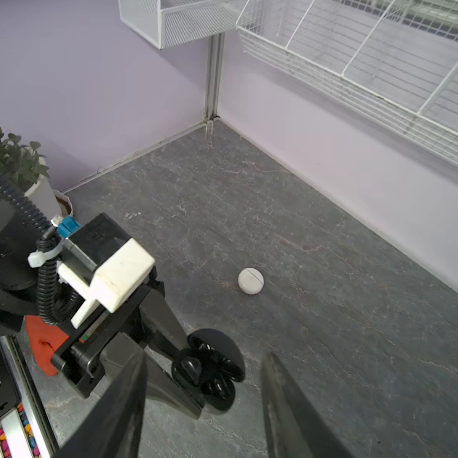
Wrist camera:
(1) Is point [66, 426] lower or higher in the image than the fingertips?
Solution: Lower.
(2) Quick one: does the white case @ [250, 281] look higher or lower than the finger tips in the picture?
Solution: Higher.
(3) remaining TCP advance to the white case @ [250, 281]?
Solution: 33.3 cm.
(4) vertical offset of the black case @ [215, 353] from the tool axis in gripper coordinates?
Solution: 7.3 cm down.
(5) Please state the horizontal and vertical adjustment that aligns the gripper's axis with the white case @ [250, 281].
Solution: 9.6 cm right and 23.6 cm down.
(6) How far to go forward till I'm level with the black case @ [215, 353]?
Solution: 6.0 cm.
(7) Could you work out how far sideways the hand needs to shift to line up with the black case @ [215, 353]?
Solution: 1.1 cm right.
